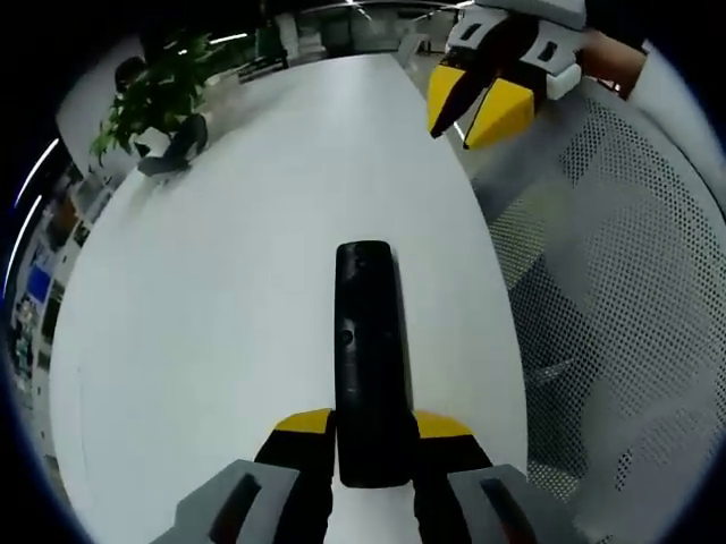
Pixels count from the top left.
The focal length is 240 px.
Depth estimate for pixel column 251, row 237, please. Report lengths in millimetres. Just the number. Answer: 200
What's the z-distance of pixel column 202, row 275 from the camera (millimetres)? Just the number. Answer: 186
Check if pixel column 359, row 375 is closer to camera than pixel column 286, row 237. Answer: yes
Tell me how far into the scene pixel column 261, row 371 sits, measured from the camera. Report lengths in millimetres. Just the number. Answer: 145
